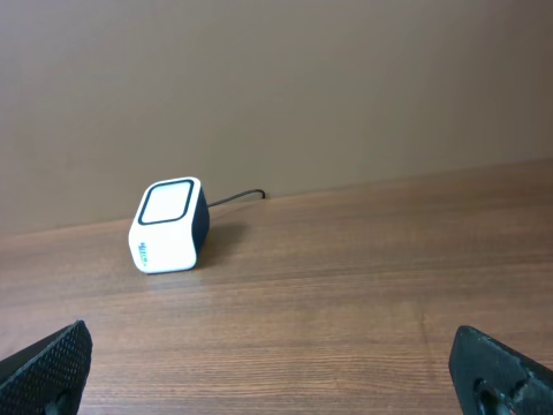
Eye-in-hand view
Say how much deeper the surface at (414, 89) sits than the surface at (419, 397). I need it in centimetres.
27
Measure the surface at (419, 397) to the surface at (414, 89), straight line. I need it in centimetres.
43
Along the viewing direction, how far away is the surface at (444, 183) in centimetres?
57
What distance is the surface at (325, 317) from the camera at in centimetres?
37
